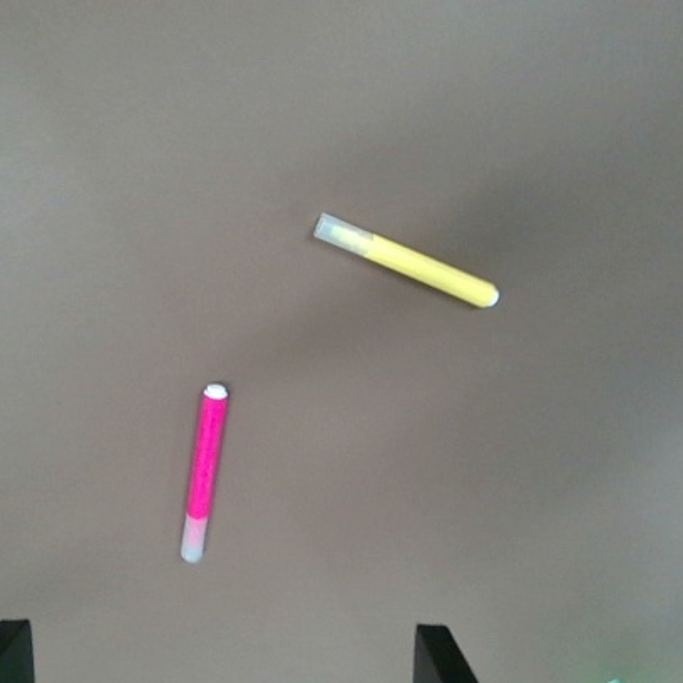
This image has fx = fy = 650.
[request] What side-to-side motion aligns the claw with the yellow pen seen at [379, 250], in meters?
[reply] 0.080 m to the right
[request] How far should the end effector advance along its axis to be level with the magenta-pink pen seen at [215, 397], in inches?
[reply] 10.8 in
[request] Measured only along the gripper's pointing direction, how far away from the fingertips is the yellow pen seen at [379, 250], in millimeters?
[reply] 262 mm
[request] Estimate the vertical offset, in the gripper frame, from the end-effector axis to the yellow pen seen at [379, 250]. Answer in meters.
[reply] 0.128 m up
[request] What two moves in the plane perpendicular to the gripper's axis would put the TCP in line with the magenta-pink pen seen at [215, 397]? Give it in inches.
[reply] 1.0 in to the left, then 1.3 in up
